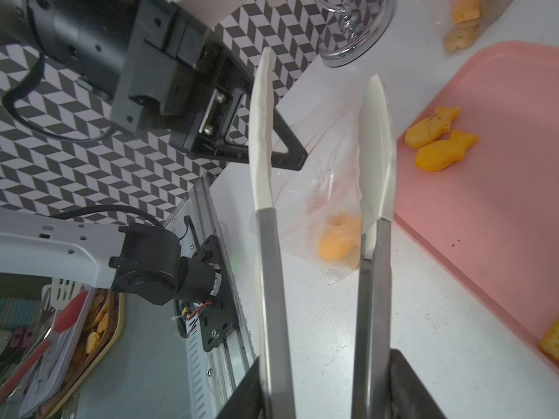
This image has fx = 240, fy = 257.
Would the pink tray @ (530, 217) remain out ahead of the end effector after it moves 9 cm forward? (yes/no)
yes
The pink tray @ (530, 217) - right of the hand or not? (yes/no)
yes
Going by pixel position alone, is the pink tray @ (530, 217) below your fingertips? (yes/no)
no
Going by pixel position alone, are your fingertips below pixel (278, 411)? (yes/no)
no
